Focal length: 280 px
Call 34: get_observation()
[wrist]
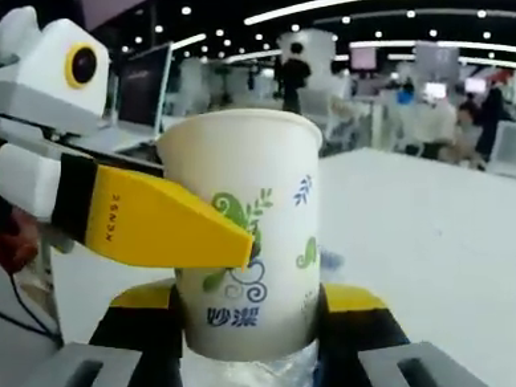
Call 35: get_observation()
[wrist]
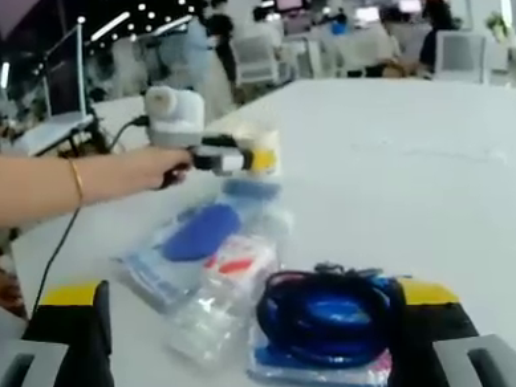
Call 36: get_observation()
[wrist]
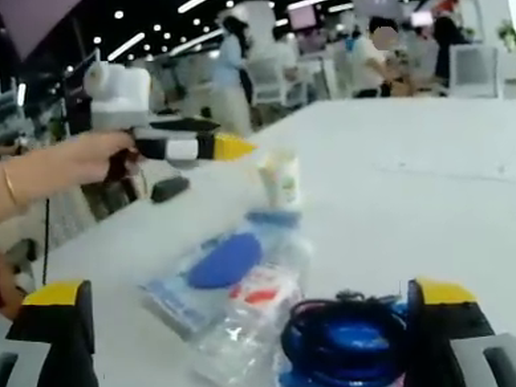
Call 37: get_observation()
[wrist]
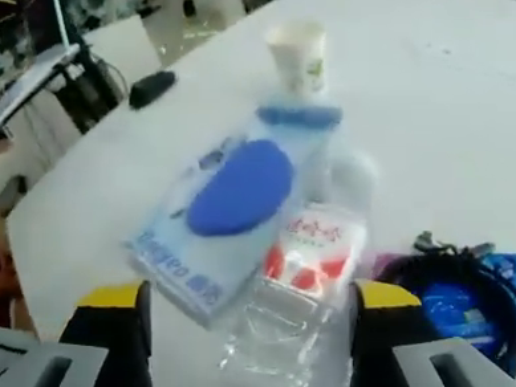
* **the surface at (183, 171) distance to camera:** 29.4 cm.
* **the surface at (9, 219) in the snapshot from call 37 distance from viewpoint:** 34.7 cm.
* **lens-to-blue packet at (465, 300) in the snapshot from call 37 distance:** 12.6 cm.
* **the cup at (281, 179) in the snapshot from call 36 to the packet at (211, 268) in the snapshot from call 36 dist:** 17.0 cm.
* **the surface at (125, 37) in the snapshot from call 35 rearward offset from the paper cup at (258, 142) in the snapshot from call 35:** 369.4 cm.
